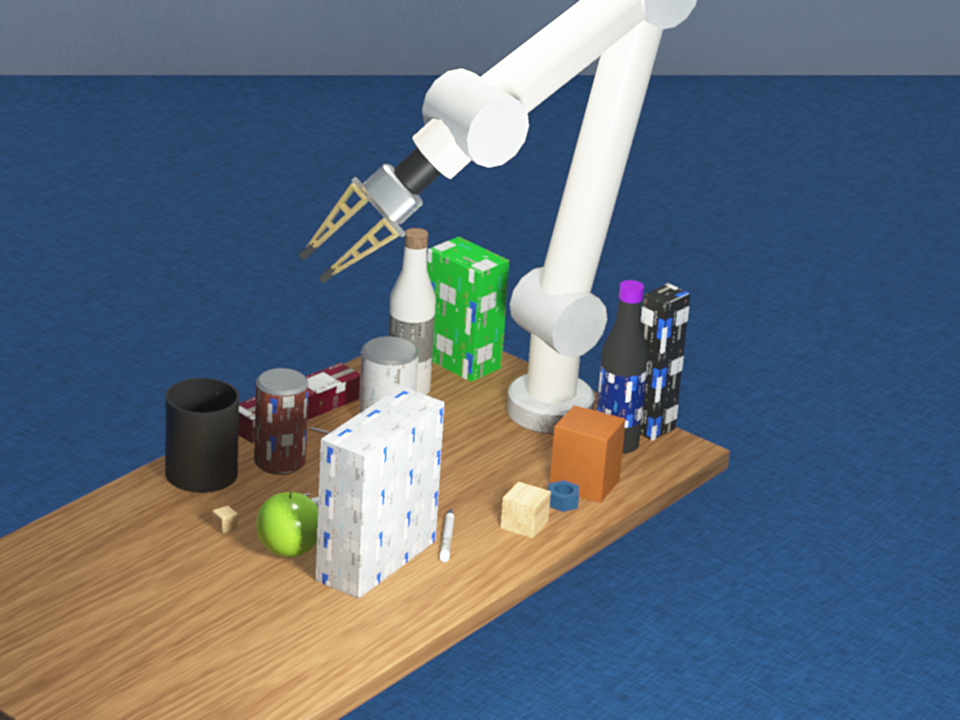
farther from lens, the spot at [386, 275] or the bottle near [625, 366]: The spot at [386, 275].
farther from lens, the spot at [384, 318] or the spot at [379, 170]: The spot at [384, 318].
farther from lens, the spot at [385, 338] or the spot at [82, 672]: The spot at [385, 338].
